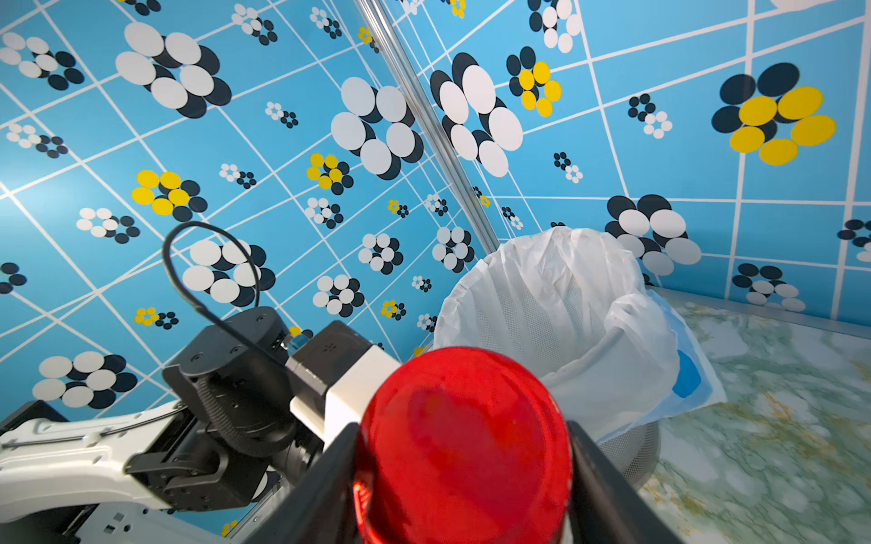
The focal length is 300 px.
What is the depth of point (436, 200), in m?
0.83
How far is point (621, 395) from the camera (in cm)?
25.9
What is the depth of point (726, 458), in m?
0.37
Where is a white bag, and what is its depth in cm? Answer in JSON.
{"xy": [551, 303], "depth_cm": 46.3}
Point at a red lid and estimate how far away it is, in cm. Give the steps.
Pixel: (464, 474)
Opposite edges: (358, 445), (569, 445)
Size in pixels = 569 - 358 = 211 px
Real size ~ 5.7 cm
Distance = focal length * real size / size in pixels = 300 * 5.7 / 211 = 8.1 cm
